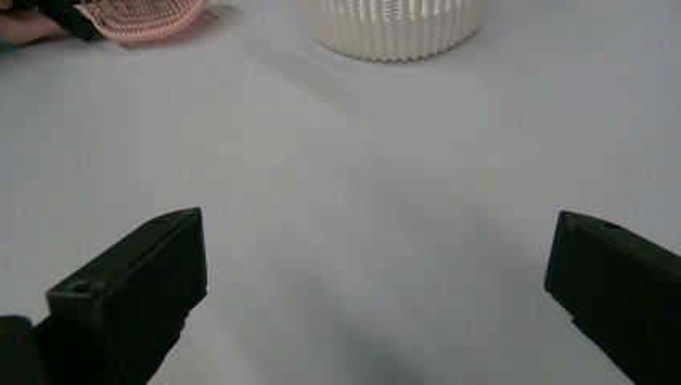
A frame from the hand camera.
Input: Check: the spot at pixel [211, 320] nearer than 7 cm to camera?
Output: no
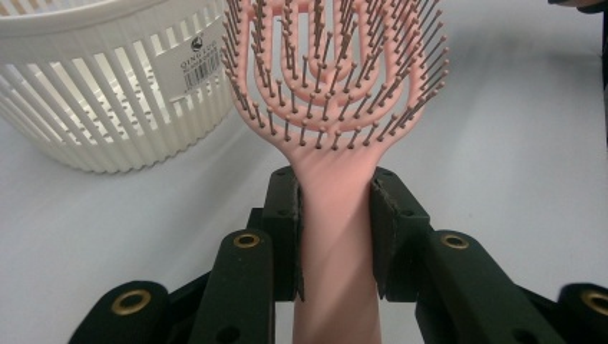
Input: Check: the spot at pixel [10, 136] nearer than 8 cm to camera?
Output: no
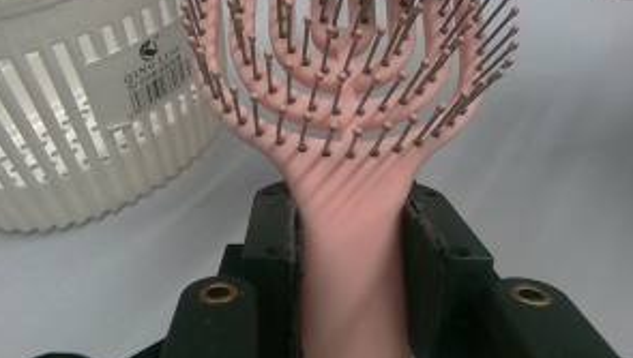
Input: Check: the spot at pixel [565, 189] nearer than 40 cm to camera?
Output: yes
